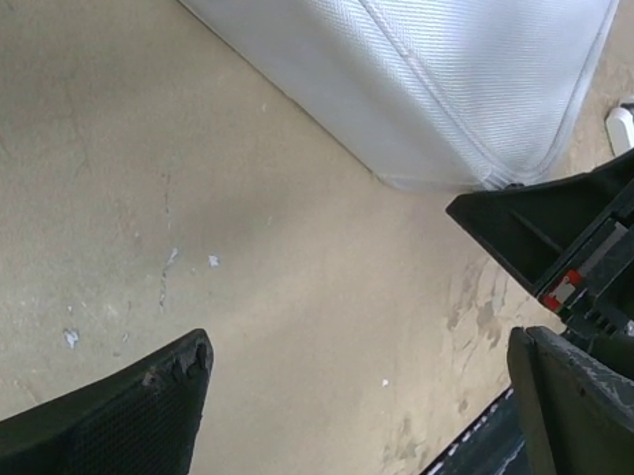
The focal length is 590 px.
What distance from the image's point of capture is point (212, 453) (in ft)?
1.04

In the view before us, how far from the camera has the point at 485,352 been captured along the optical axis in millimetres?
482

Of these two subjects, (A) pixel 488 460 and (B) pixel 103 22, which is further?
(A) pixel 488 460

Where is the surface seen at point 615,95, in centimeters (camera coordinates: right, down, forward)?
(31.6, -15.2, 58.5)

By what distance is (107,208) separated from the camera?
0.26 meters

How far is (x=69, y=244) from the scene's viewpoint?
25.6 cm

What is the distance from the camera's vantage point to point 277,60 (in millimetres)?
266

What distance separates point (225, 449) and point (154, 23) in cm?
21.3

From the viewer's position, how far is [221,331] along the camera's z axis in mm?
310

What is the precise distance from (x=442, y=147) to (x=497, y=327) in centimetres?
26.5

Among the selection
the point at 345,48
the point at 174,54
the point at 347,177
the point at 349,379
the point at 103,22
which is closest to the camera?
the point at 345,48

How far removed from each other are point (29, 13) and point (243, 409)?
21.0 centimetres

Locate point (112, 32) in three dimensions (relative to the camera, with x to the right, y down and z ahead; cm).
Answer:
(-8.2, -8.4, 25.5)

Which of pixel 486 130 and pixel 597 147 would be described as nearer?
pixel 486 130

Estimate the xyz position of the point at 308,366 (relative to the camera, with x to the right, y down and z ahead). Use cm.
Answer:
(-0.4, 7.6, 35.2)

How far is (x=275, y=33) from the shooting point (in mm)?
245

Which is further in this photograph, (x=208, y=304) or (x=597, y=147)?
(x=597, y=147)

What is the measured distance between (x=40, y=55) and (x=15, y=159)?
4.1 centimetres

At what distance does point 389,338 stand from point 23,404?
0.22m

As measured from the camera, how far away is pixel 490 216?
0.29m

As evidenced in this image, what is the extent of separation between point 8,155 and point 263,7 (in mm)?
111

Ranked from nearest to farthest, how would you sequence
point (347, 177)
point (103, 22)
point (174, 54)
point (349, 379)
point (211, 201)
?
point (103, 22)
point (174, 54)
point (211, 201)
point (347, 177)
point (349, 379)

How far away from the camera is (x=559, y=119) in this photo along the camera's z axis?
325 mm
